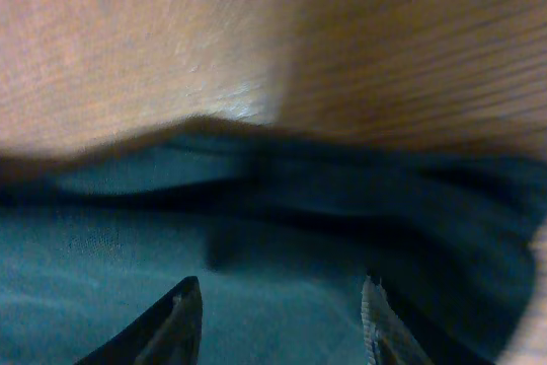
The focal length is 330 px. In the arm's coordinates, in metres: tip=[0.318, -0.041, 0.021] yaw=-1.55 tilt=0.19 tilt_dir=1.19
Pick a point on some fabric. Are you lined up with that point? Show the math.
Fabric: at (267, 216)
Spot straight below the gripper: (294, 245)
Offset right in the picture ≈ -0.011 m
Offset up in the picture ≈ 0.009 m
Picture right, in the arm's axes = (cos(yaw), sin(yaw)) = (cos(-1.55), sin(-1.55)) = (0.021, -1.000)
Picture up, in the arm's axes = (-sin(yaw), cos(yaw)) = (1.000, 0.021)
Move = offset right * picture right + offset up * picture up = -0.011 * (0.021, -1.000) + 0.009 * (1.000, 0.021) = (0.009, 0.011) m
Target = tip + move = (0.318, -0.041) + (0.009, 0.011) = (0.327, -0.030) m
Distance to move = sqrt(0.009^2 + 0.011^2) = 0.014 m
Lined up (within 0.02 m)? 0.014 < 0.02, so yes
